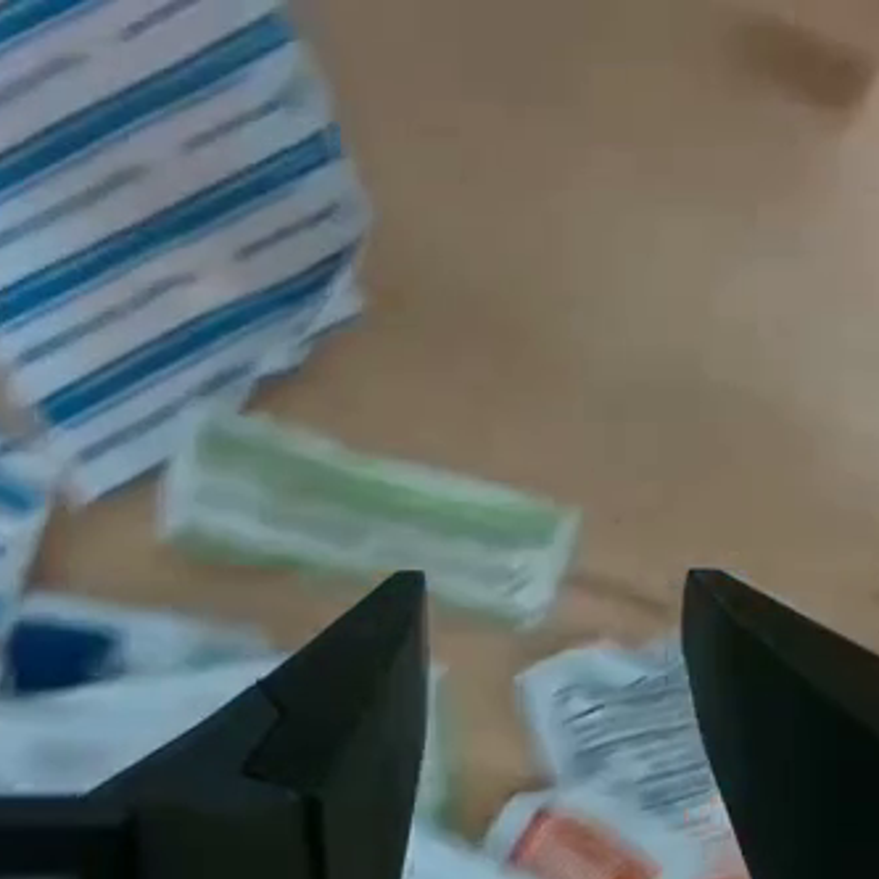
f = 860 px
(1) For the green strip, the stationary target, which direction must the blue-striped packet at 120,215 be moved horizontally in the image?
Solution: Right.
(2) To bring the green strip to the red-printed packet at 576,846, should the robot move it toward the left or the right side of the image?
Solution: Right.
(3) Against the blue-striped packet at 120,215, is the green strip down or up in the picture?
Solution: Down.
